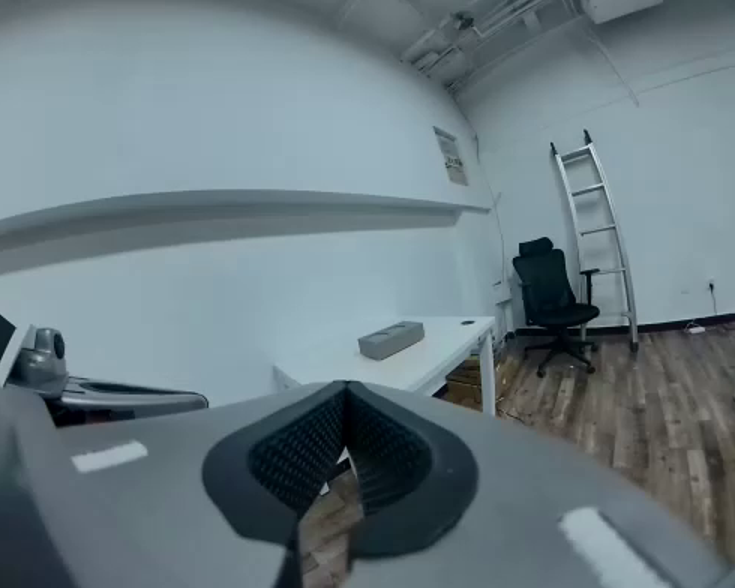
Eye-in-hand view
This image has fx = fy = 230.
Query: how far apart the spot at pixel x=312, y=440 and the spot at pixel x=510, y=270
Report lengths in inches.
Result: Approximately 115 inches
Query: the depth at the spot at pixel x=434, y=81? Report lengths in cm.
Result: Approximately 200 centimetres
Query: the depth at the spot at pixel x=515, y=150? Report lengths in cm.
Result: Approximately 202 centimetres
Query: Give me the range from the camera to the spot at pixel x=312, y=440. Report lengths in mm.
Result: Approximately 84 millimetres
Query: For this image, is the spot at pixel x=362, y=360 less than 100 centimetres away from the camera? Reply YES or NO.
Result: YES
